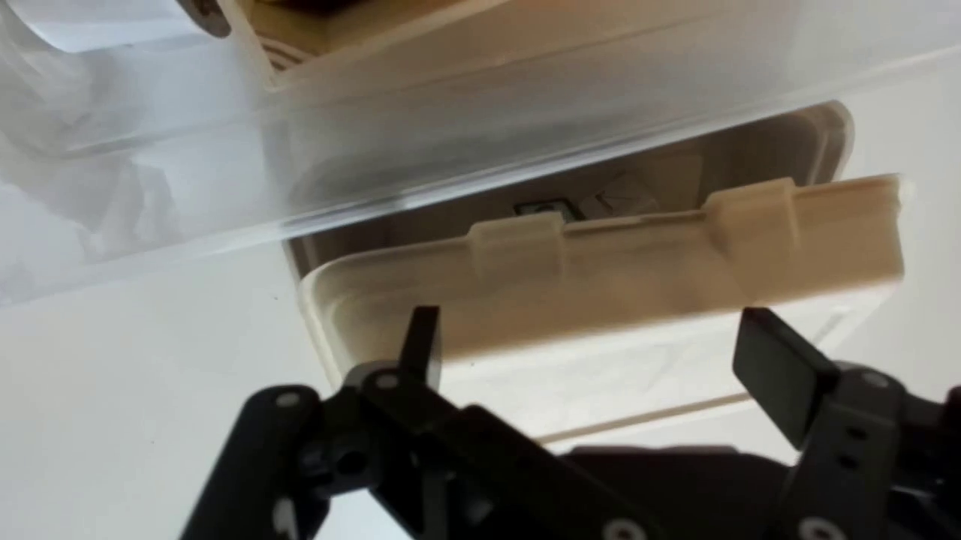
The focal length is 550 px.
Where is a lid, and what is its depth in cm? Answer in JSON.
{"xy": [630, 292], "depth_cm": 18.1}
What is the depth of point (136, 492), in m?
0.336
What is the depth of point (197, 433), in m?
0.319
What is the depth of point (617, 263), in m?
0.183
